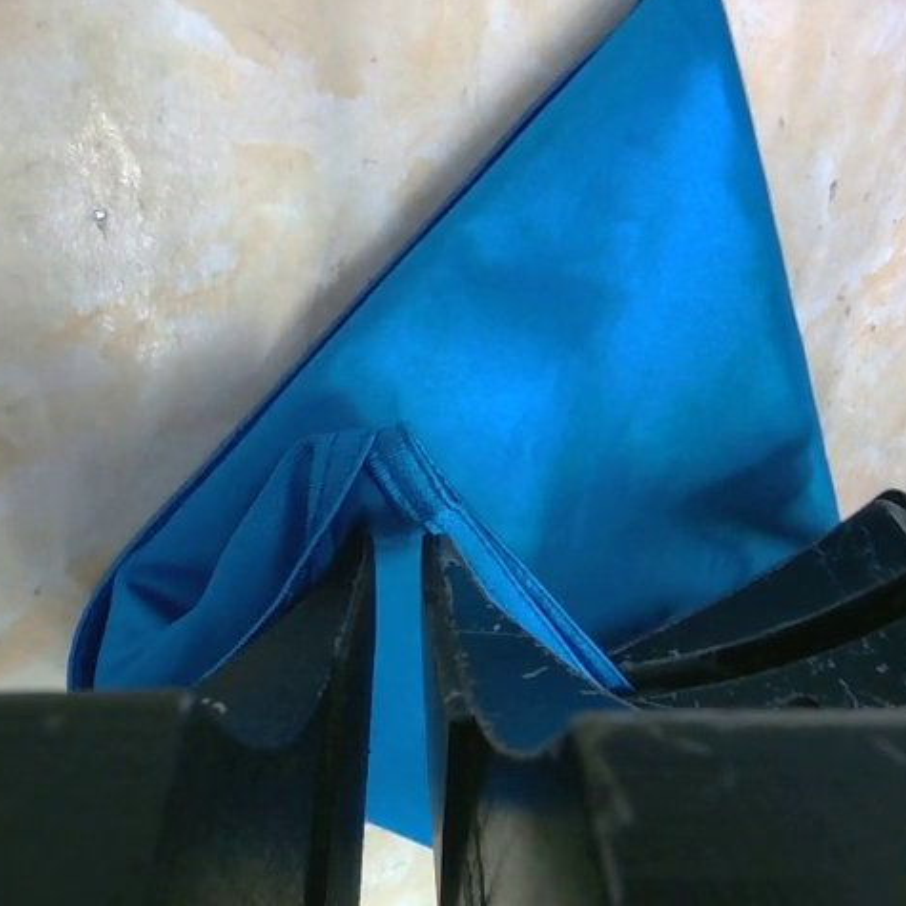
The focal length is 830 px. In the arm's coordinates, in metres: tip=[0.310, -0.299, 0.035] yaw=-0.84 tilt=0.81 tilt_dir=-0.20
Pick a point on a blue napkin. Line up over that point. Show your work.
Blue napkin: at (544, 405)
Where the gripper would land: (398, 555)
Error right in the image ≈ 0.060 m
Error up in the image ≈ 0.009 m
Image right, in the arm's axes = (cos(yaw), sin(yaw)) = (cos(-0.84), sin(-0.84)) = (0.667, -0.745)
Image up, in the arm's axes = (-sin(yaw), cos(yaw)) = (0.745, 0.667)
Move = error right × image right + error up × image up = 0.060 × (0.667, -0.745) + 0.009 × (0.745, 0.667) = (0.047, -0.039) m
New position = tip + move = (0.310, -0.299) + (0.047, -0.039) = (0.357, -0.338) m
Length of the move = √(0.047² + (-0.039)²) = 0.061 m
Lined up before the move (within 0.02 m)? 0.061 ≥ 0.02, so no
